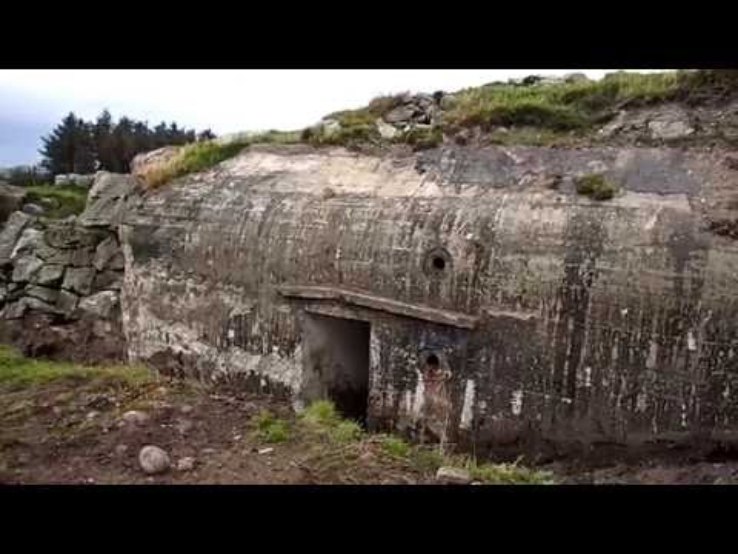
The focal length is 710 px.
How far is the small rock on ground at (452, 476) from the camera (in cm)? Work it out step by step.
Edges: (435, 477), (473, 479)
Actual size ≈ 30.2 cm
Apparent size = √((473 − 435)² + (479 − 477)²) = 38 px
Distance from the camera = focal length × actual size / apparent size = 710 × 30.2 / 38 = 564.3 cm
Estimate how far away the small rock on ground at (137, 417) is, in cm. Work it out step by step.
Edges: (122, 416), (149, 418)
Actual size ≈ 27.0 cm
Apparent size = √((149 − 122)² + (418 − 416)²) = 27 px
Distance from the camera = focal length × actual size / apparent size = 710 × 27.0 / 27 = 710.0 cm
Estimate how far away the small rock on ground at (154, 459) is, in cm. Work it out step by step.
Edges: (137, 459), (170, 459)
Actual size ≈ 27.2 cm
Apparent size = 170 − 137 = 33 px
Distance from the camera = focal length × actual size / apparent size = 710 × 27.2 / 33 = 585.2 cm
